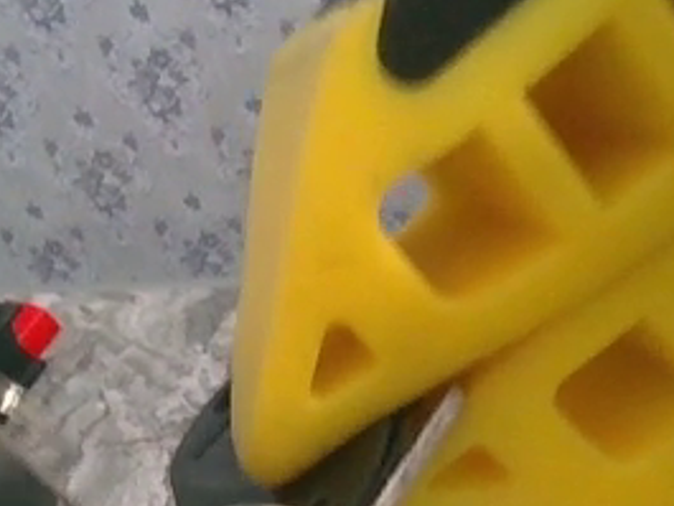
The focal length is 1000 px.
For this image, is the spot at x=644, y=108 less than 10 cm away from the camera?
Yes.
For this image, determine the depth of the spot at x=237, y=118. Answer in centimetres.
65 cm.
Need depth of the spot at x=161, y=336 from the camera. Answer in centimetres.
That's 59 cm.
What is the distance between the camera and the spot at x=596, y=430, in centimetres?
Around 8 cm.
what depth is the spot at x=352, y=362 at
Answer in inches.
Roughly 3 in from the viewpoint.
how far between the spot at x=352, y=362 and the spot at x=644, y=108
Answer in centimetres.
About 3 cm apart.
